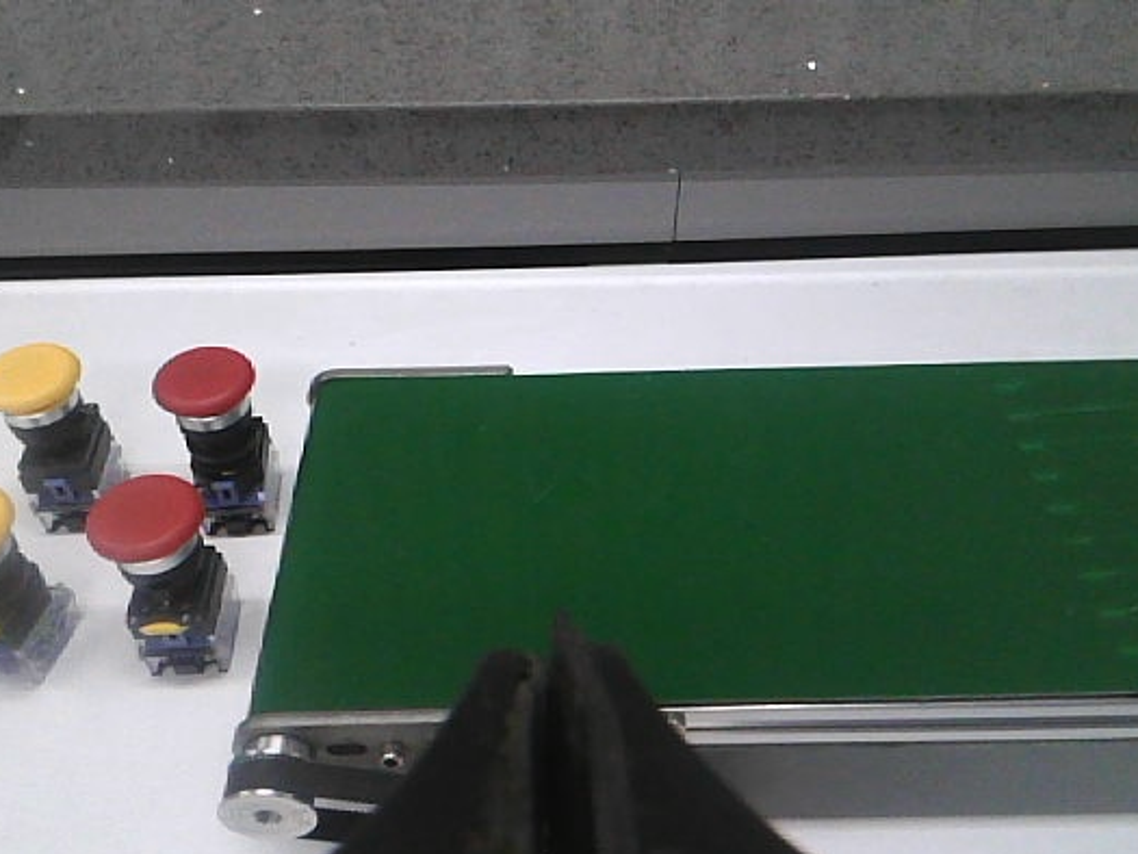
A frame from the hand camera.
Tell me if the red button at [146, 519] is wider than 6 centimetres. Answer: Nope.
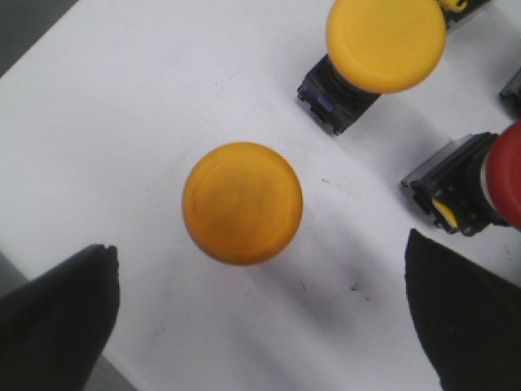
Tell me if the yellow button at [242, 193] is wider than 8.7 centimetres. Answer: Nope.
